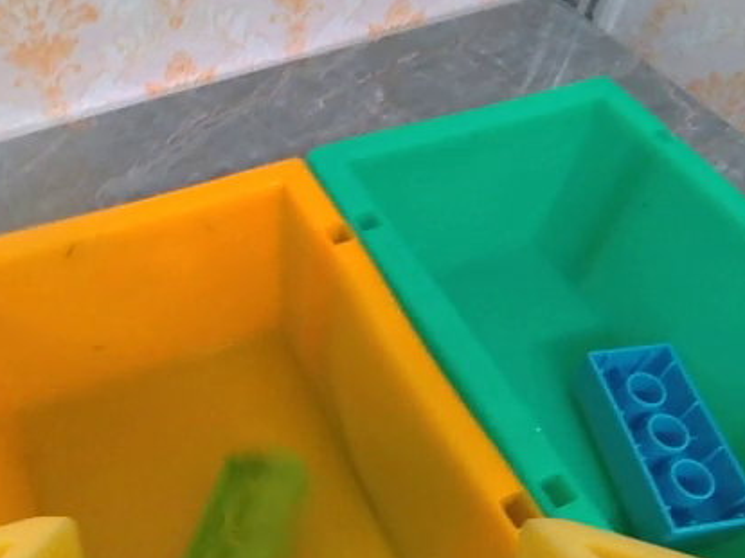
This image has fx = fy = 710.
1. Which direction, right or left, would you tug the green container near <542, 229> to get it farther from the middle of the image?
right
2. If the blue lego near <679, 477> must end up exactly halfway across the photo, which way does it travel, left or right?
left
